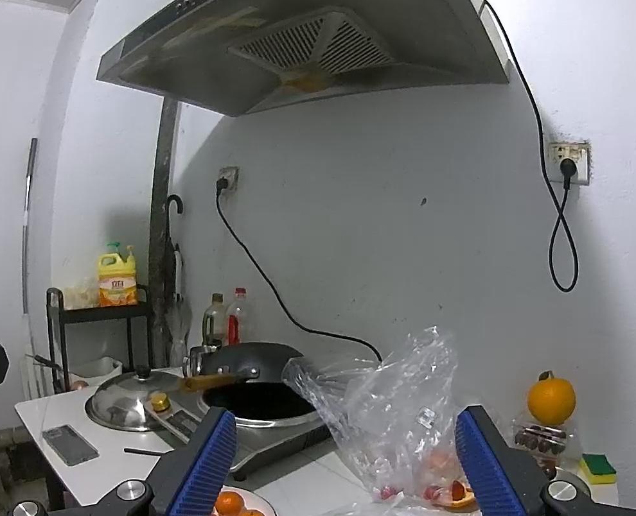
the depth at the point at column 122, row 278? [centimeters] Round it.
128 cm

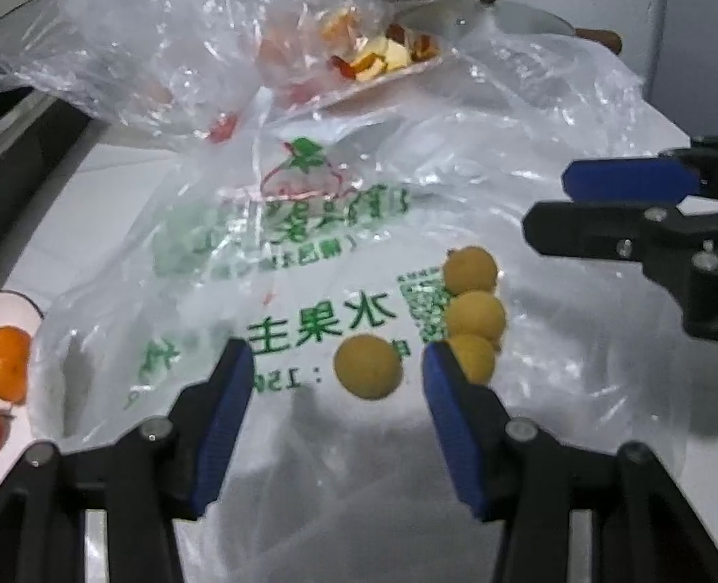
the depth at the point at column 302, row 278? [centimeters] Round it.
22 cm

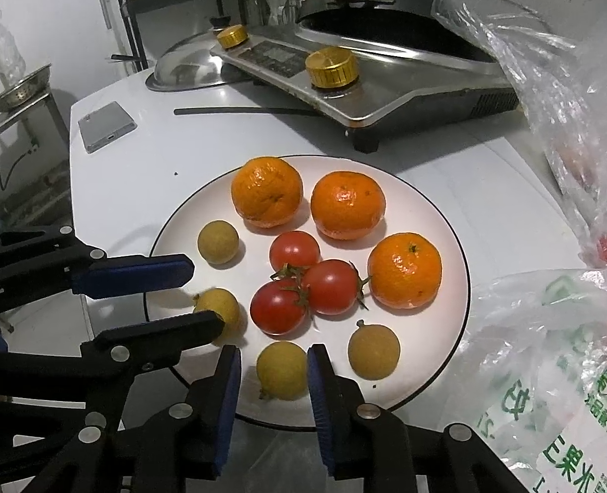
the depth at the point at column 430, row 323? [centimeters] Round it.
15 cm

